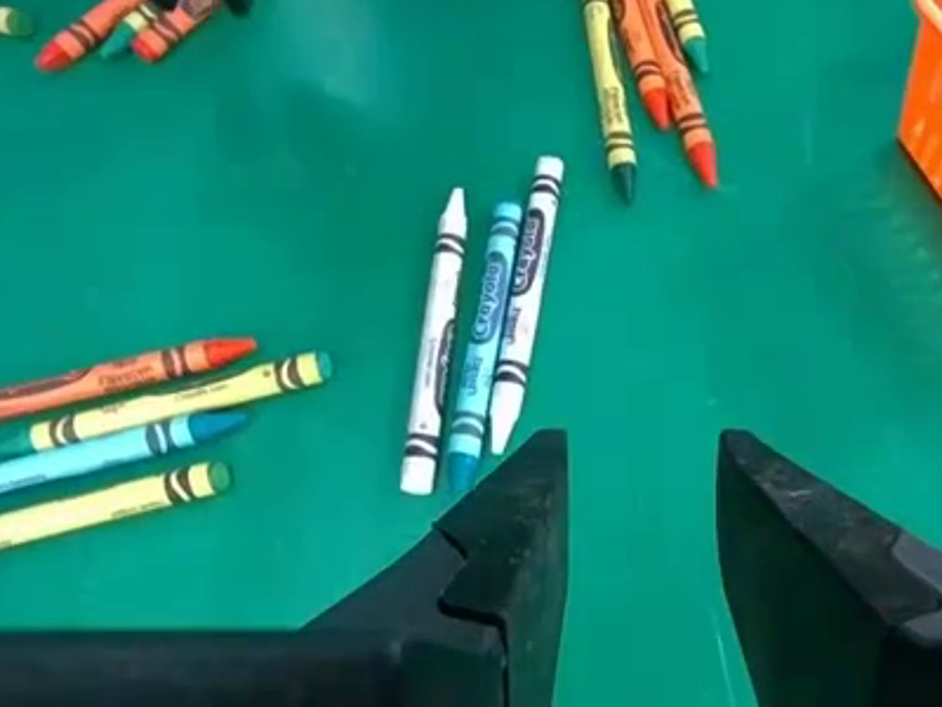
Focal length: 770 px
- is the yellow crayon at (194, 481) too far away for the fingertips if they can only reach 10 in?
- no
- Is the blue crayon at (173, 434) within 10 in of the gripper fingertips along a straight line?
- yes
